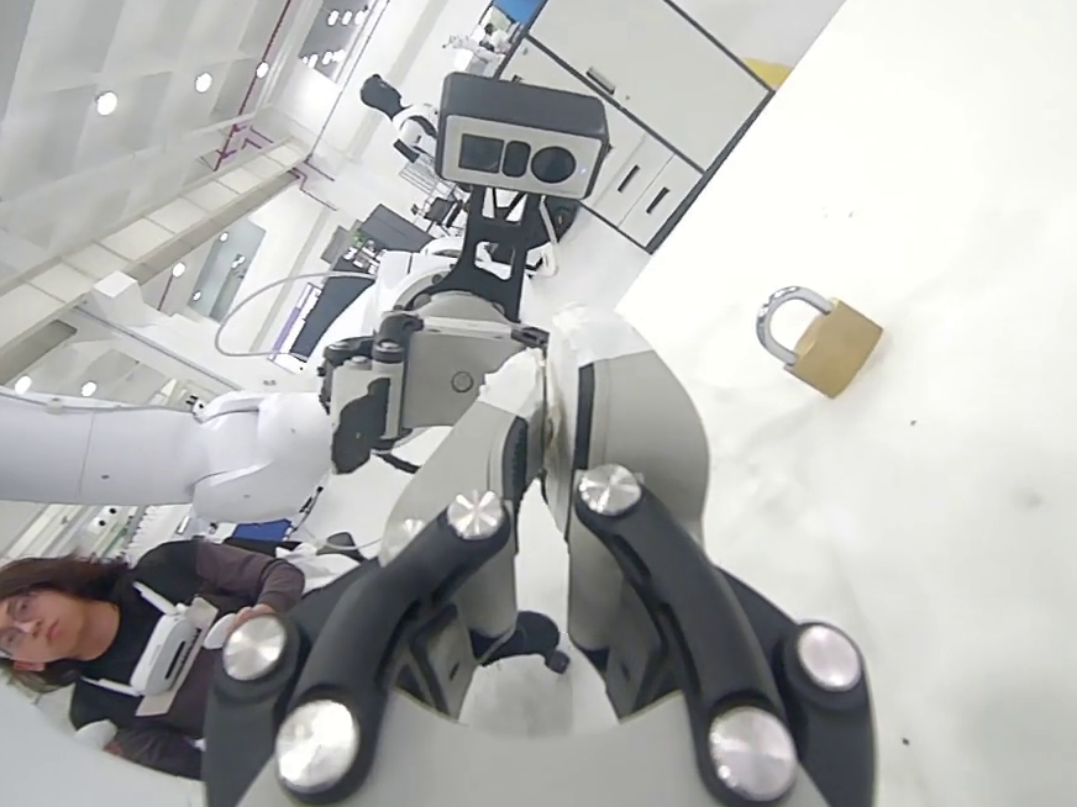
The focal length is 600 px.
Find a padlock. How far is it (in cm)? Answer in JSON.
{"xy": [835, 347], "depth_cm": 29.4}
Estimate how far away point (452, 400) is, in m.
0.239
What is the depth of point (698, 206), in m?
0.559
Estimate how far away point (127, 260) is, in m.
4.684
